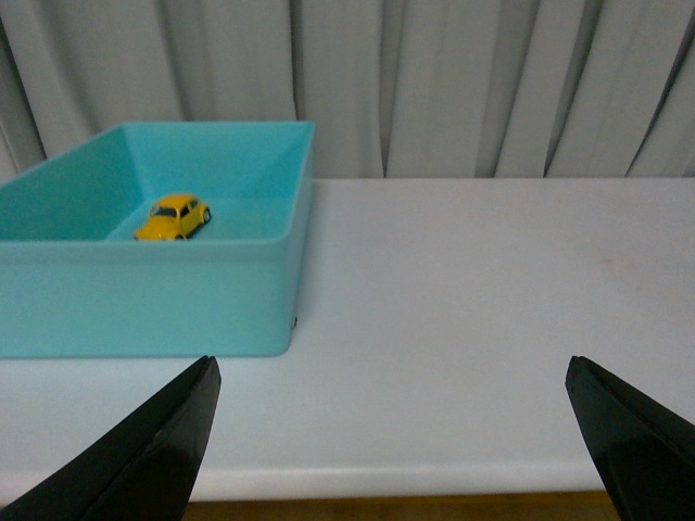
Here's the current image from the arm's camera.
[request] how far between the yellow beetle toy near column 173, row 217 and the teal bin near column 217, row 299
Answer in a sentence.
[reply] The segment joining the yellow beetle toy near column 173, row 217 and the teal bin near column 217, row 299 has a length of 0.223 m.
[request] Distance of the teal bin near column 217, row 299 from the lens? Answer in a sentence.
[reply] In camera coordinates, the teal bin near column 217, row 299 has a depth of 0.300 m.
[request] Estimate the camera's range to the yellow beetle toy near column 173, row 217. Answer in a sentence.
[reply] Relative to the camera, the yellow beetle toy near column 173, row 217 sits at a depth of 0.482 m.
[request] Distance of the spot at column 655, row 174 from the lens? Answer in a sentence.
[reply] Looking through the camera, the spot at column 655, row 174 is about 0.634 m away.
[request] Depth ordering question: the spot at column 350, row 461 in front of the spot at column 633, row 65 relative to the camera?
[reply] yes
[request] For this image, determine the depth of the spot at column 229, row 427. Answer in a sentence.
[reply] The scene depth at the spot at column 229, row 427 is 0.283 m.
[request] For this image, determine the depth of the spot at column 464, row 482. Answer in a sentence.
[reply] In camera coordinates, the spot at column 464, row 482 has a depth of 0.260 m.
[request] The spot at column 408, row 137 — depth? Answer in a sentence.
[reply] From the lens, the spot at column 408, row 137 is about 0.592 m away.
